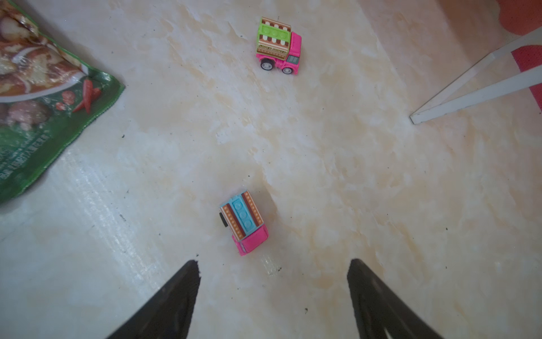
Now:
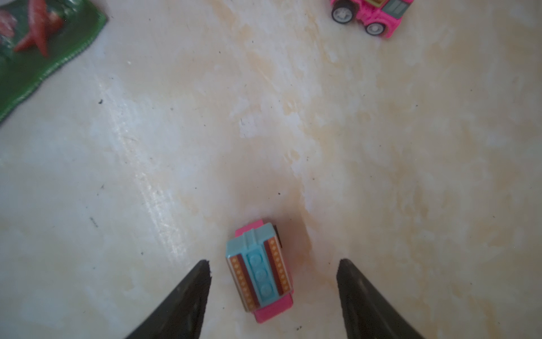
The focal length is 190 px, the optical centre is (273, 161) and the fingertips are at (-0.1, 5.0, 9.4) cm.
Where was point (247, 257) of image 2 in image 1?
[233, 204]
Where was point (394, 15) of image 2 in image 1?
[294, 63]
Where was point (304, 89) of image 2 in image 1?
[253, 109]
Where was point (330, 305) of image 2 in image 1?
[298, 247]
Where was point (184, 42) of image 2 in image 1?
[174, 93]
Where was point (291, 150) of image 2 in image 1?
[252, 147]
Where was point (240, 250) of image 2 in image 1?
[227, 201]
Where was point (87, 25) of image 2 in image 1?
[113, 91]
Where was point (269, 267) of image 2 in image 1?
[247, 209]
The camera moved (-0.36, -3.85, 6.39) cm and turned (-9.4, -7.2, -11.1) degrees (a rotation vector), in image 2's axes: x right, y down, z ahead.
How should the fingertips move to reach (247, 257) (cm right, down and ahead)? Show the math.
Same point in image 1: (233, 204)
Lens distortion: small
Corrected for the turn = (233, 204) rotated by (9.4, 7.2, 11.1) degrees = (254, 166)
Shift in y = 166 - 257 = -91 px
Pixels from centre = 166 - 161 = 5 px
Depth = (focal length * move down - pixels from centre * move ahead) / shift = (190 * (-3.85) - 5 * 6.39) / (-91) = (-731.5 - 31.95) / (-91) = -763.45 / (-91) = 8.4 cm
Right of the camera ~ -1.1 cm
Down from the camera ~ 4.0 cm
Offset = (right, down, depth) - fingertips = (-1.1, 4.0, 8.4) - (-0.1, 5.0, 9.4) = (-1.0, -1.0, -1.0) cm
Would the fingertips close on that exact spot? maybe
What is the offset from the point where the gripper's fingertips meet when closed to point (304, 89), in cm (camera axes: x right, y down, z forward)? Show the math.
Same point in image 1: (253, 109)
Lens distortion: small, but non-square pixels can throw off triangulation
Estimated depth ~ 11.8 cm
Right of the camera ~ 2.0 cm
Down from the camera ~ -4.2 cm
Offset = (right, down, depth) - fingertips = (2.0, -4.2, 11.8) - (-0.1, 5.0, 9.4) = (2.1, -9.2, 2.4) cm
Would the fingertips close on that exact spot? no
